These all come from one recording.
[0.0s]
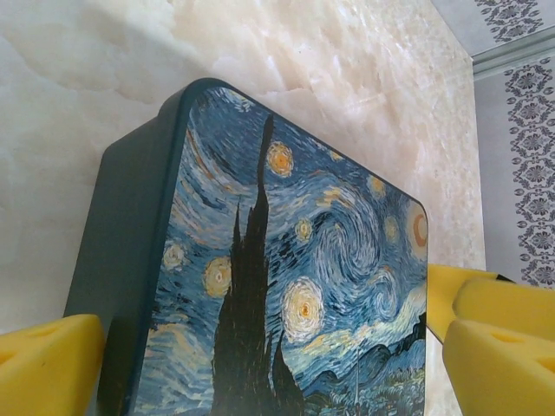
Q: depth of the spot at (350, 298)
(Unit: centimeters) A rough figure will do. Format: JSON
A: {"value_cm": 15}
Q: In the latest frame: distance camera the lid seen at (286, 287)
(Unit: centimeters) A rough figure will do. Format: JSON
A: {"value_cm": 12}
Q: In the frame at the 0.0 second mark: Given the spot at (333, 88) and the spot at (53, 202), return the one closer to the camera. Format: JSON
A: {"value": "spot at (53, 202)"}
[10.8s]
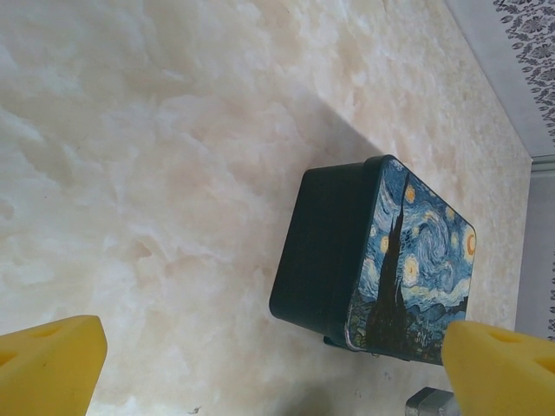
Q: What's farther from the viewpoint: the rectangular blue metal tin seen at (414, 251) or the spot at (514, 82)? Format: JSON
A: {"value": "spot at (514, 82)"}
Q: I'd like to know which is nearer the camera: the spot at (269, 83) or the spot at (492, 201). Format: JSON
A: {"value": "spot at (269, 83)"}
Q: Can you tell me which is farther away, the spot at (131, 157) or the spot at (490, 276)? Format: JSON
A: {"value": "spot at (490, 276)"}
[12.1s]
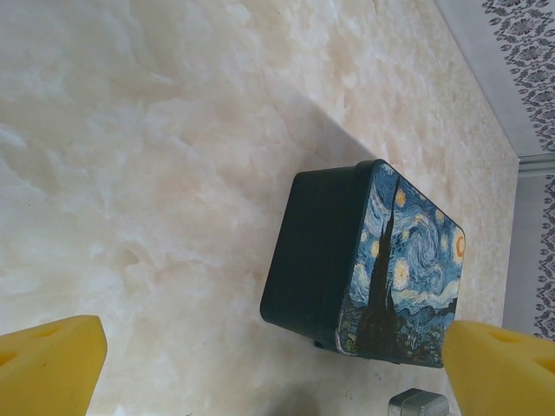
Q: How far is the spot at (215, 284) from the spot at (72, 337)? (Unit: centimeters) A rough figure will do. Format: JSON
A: {"value_cm": 15}
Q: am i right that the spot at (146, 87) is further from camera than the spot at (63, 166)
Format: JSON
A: {"value": true}
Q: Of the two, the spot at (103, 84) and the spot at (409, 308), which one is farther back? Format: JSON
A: {"value": "spot at (409, 308)"}
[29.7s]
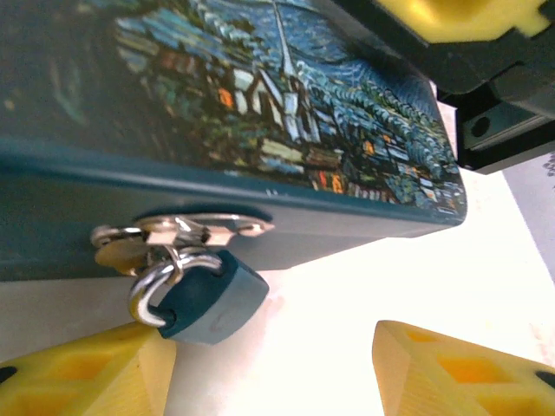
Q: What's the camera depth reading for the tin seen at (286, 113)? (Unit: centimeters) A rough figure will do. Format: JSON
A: {"value_cm": 6}
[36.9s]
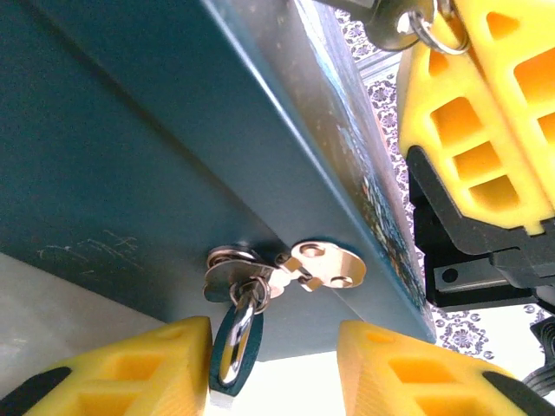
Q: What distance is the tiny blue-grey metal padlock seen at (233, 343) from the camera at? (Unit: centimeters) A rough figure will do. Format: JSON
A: {"value_cm": 8}
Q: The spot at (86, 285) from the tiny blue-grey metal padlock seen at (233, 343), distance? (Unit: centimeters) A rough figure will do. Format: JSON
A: {"value_cm": 4}
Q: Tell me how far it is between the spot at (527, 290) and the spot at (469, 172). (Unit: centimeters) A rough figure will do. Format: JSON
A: {"value_cm": 6}
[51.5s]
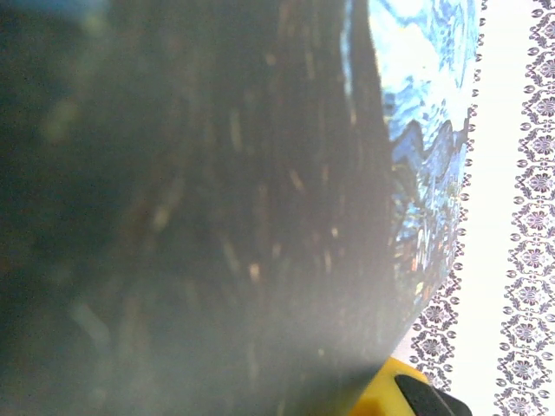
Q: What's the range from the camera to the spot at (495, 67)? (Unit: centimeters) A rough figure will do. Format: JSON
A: {"value_cm": 56}
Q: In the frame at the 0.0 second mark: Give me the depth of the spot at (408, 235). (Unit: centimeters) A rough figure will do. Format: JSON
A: {"value_cm": 19}
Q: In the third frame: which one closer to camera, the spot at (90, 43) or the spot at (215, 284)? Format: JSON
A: {"value": "spot at (90, 43)"}
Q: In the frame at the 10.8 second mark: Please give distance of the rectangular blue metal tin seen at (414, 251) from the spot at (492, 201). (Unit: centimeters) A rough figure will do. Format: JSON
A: {"value_cm": 43}
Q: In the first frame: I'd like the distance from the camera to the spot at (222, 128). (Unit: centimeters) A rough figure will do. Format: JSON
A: {"value_cm": 10}
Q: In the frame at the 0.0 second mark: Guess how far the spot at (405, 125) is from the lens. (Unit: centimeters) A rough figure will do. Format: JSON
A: {"value_cm": 39}
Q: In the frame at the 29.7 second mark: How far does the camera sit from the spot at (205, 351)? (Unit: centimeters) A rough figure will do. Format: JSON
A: {"value_cm": 11}
